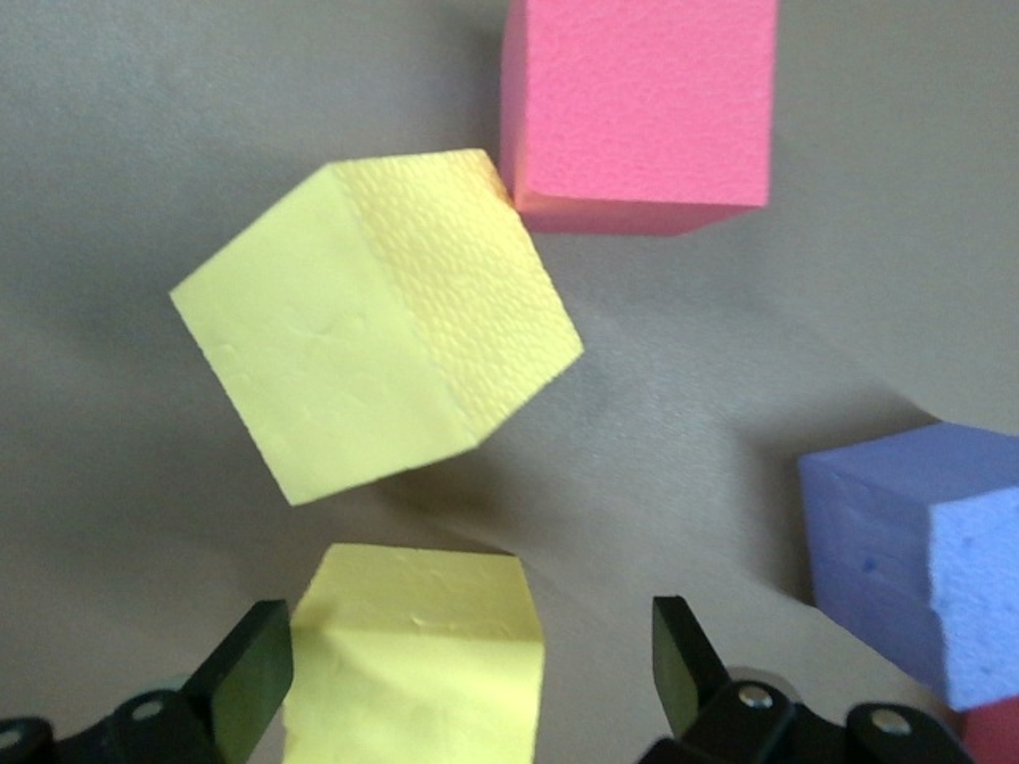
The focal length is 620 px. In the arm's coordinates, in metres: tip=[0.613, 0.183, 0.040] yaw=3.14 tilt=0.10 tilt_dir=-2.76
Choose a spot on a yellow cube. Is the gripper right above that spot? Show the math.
Yellow cube: pixel (384, 317)
Spot straight below the gripper: (472, 608)
Gap right in the image ≈ -0.016 m
Gap up in the image ≈ 0.076 m
Image right, in the arm's axes = (cos(yaw), sin(yaw)) = (cos(3.14), sin(3.14)) = (-1.000, 0.002)
Image up, in the arm's axes = (-sin(yaw), cos(yaw)) = (-0.002, -1.000)
Move = gap right · image right + gap up · image up = -0.016 · (-1.000, 0.002) + 0.076 · (-0.002, -1.000) = (0.016, -0.076) m
Goal = tip + move = (0.613, 0.183) + (0.016, -0.076) = (0.629, 0.107) m
Distance to move = √(0.016² + (-0.076)²) = 0.078 m
Lined up (within 0.02 m)? 0.078 ≥ 0.02, so no
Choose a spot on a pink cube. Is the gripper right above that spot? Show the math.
Pink cube: pixel (639, 99)
Spot straight below the gripper: (472, 608)
Gap right in the image ≈ 0.041 m
Gap up in the image ≈ 0.127 m
Image right, in the arm's axes = (cos(yaw), sin(yaw)) = (cos(3.14), sin(3.14)) = (-1.000, 0.002)
Image up, in the arm's axes = (-sin(yaw), cos(yaw)) = (-0.002, -1.000)
Move = gap right · image right + gap up · image up = 0.041 · (-1.000, 0.002) + 0.127 · (-0.002, -1.000) = (-0.041, -0.127) m
Goal = tip + move = (0.613, 0.183) + (-0.041, -0.127) = (0.572, 0.056) m
Distance to move = √((-0.041)² + (-0.127)²) = 0.133 m
Lined up (within 0.02 m)? 0.133 ≥ 0.02, so no
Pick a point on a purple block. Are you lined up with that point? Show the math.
Purple block: pixel (911, 510)
Spot straight below the gripper: (472, 608)
Gap right in the image ≈ 0.119 m
Gap up in the image ≈ 0.023 m
Image right, in the arm's axes = (cos(yaw), sin(yaw)) = (cos(3.14), sin(3.14)) = (-1.000, 0.002)
Image up, in the arm's axes = (-sin(yaw), cos(yaw)) = (-0.002, -1.000)
Move = gap right · image right + gap up · image up = 0.119 · (-1.000, 0.002) + 0.023 · (-0.002, -1.000) = (-0.119, -0.023) m
Goal = tip + move = (0.613, 0.183) + (-0.119, -0.023) = (0.494, 0.160) m
Distance to move = √((-0.119)² + (-0.023)²) = 0.121 m
Lined up (within 0.02 m)? 0.121 ≥ 0.02, so no
